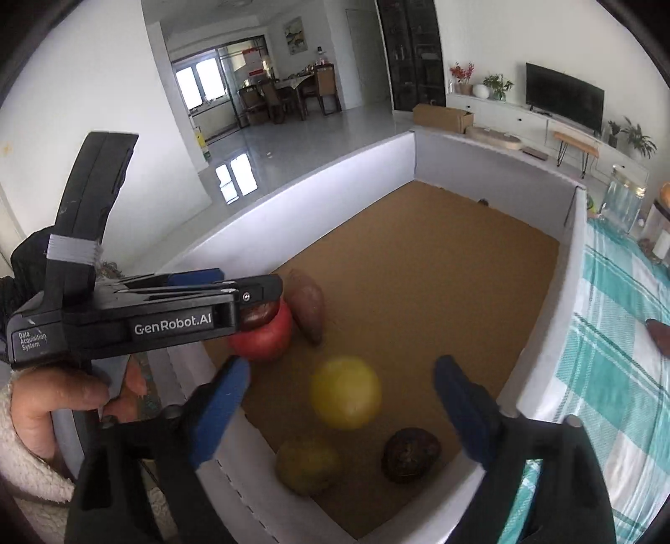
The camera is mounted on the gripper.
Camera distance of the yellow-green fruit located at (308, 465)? The camera is 13.3 cm from the yellow-green fruit located at (308, 465).
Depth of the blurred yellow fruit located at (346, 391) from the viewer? I'd say 15.7 cm.
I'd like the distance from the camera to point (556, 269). Close to 22.8 cm.
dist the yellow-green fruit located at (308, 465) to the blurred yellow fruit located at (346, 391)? It's about 5.5 cm.
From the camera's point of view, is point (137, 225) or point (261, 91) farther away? Point (261, 91) is farther.
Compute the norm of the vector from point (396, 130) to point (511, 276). The distance is about 273.1 cm.
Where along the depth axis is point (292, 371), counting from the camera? Close to 21.7 cm.
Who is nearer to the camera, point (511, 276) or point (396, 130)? Should be point (511, 276).
